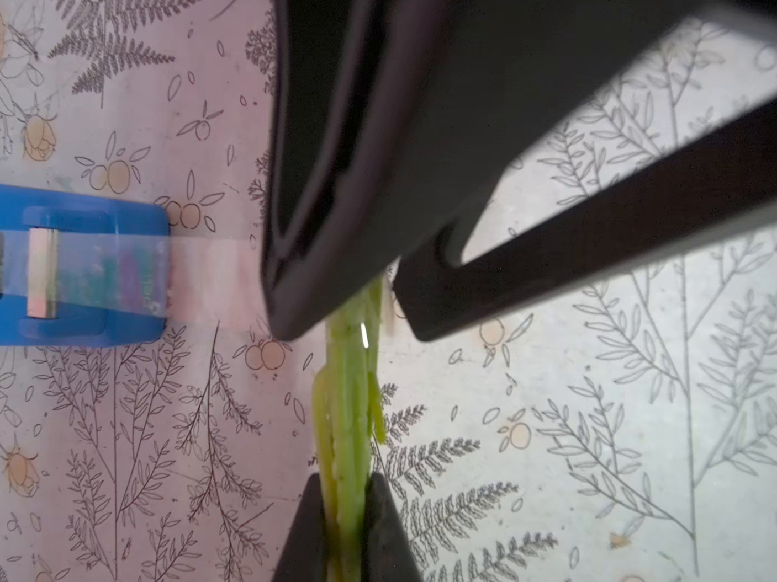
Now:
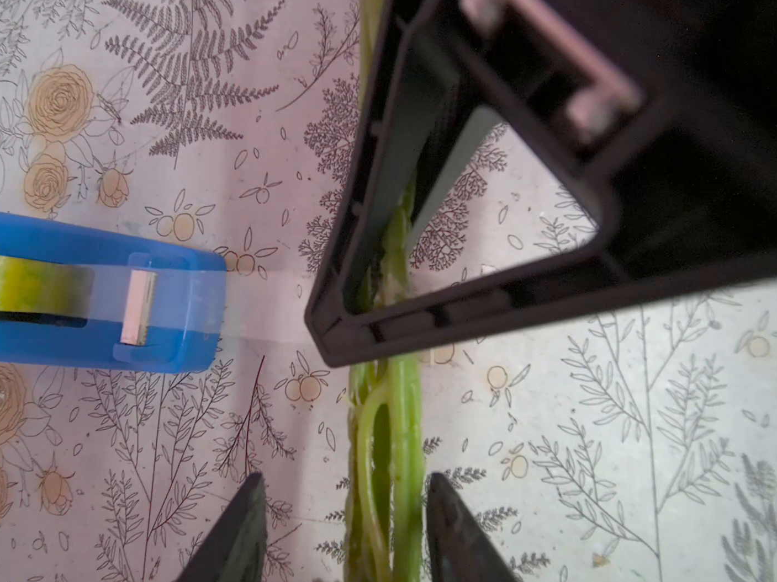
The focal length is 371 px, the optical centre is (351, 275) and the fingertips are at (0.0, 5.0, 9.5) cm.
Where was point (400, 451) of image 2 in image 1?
[342, 449]
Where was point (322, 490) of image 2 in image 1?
[293, 467]
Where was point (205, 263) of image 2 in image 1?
[133, 217]
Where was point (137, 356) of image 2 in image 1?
[49, 330]
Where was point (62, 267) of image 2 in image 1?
out of view
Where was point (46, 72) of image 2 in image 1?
out of view
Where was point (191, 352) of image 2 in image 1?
[129, 322]
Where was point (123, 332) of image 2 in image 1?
[28, 303]
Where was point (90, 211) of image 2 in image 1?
[18, 167]
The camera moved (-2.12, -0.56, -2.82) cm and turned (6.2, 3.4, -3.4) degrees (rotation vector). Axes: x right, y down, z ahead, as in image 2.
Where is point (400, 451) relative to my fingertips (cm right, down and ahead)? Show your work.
In image 1: (342, 449)
Lens distortion: small
Corrected for the turn = (342, 449) rotated by (-6.2, -3.4, 3.4) degrees = (306, 500)
Disparity in x = 306 - 400 = -94 px
Pixels from centre = 306 - 351 = -45 px
Depth = (focal length * move right - pixels from centre * move ahead) / disparity = (371 * (-2.12) - (-45) * (-2.82)) / (-94) = (-786.52 - 126.9) / (-94) = -913.42 / (-94) = 9.7 cm
Right of the camera: about 1.3 cm
Down from the camera: about 4.3 cm
From the fingertips = (right, down, depth) - fingertips = (1.3, 4.3, 9.7) - (0.0, 5.0, 9.5) = (1.3, -0.7, 0.2) cm
Would the fingertips close on that exact spot? maybe
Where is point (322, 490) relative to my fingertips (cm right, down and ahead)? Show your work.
In image 1: (293, 467)
Lens distortion: small
Corrected for the turn = (293, 467) rotated by (-6.2, -3.4, 3.4) degrees = (252, 519)
Disparity in x = 252 - 322 = -70 px
Pixels from centre = 252 - 351 = -99 px
Depth = (focal length * move right - pixels from centre * move ahead) / disparity = (371 * (-2.12) - (-99) * (-2.82)) / (-70) = (-786.52 - 279.18) / (-70) = -1065.7 / (-70) = 15.2 cm
Right of the camera: about -1.2 cm
Down from the camera: about 8.2 cm
From the fingertips = (right, down, depth) - fingertips = (-1.2, 8.2, 15.2) - (0.0, 5.0, 9.5) = (-1.2, 3.2, 5.7) cm
Would the fingertips close on that exact spot? no
